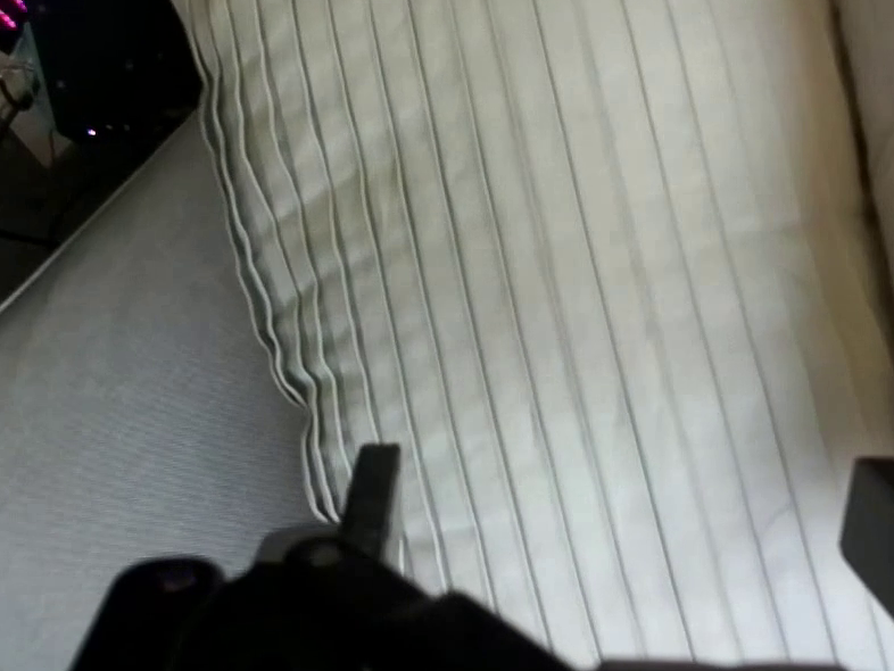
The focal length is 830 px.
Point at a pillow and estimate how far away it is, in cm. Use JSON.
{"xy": [560, 263], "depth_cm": 26.0}
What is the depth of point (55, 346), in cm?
44.7
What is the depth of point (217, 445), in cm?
42.1
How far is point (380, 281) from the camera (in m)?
0.276
